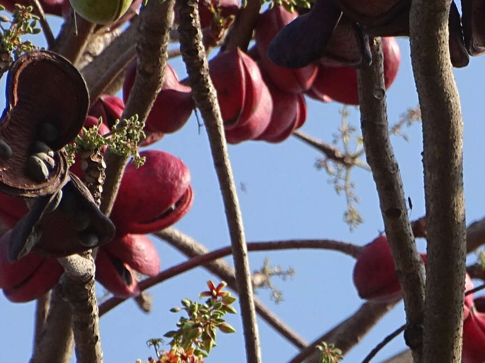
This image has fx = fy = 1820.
### How long is the open pod showing seeds at (35, 127)?
Around 3.7 inches.

